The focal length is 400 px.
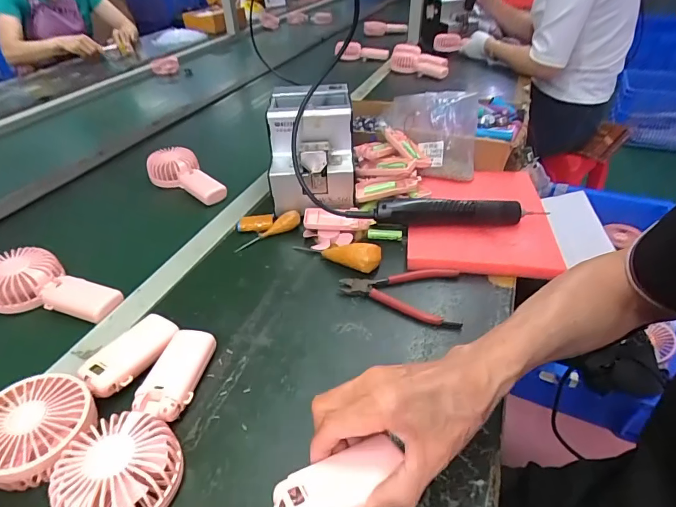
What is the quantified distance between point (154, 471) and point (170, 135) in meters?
0.877

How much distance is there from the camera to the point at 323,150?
57.6 cm

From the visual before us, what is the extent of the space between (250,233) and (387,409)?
0.381 metres

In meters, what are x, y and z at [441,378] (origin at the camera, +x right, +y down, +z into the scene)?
(0.074, 0.088, 0.286)

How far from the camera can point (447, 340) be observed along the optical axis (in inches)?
17.04

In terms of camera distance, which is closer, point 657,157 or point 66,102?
point 66,102

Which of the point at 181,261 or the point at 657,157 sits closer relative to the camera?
the point at 181,261

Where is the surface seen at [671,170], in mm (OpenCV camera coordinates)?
(1477, -368, 1788)

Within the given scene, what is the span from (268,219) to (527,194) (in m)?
0.419

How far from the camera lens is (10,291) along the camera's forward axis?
1.582 feet

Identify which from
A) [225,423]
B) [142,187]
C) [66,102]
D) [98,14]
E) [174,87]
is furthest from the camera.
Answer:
[98,14]

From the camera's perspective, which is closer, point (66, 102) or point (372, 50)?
point (66, 102)

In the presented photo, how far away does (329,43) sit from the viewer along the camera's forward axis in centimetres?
139.3

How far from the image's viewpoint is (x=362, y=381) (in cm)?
29.8

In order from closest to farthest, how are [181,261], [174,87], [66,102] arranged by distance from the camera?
1. [181,261]
2. [66,102]
3. [174,87]

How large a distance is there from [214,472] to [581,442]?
77.6cm

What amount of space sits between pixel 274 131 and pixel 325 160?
0.277 ft

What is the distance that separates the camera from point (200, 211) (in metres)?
0.723

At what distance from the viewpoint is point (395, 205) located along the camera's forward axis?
547mm

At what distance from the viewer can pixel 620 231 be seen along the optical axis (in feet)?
2.925

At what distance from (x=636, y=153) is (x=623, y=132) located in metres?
0.724

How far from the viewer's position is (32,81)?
118.7 centimetres

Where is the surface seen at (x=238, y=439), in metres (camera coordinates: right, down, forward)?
(-0.089, 0.166, 0.361)
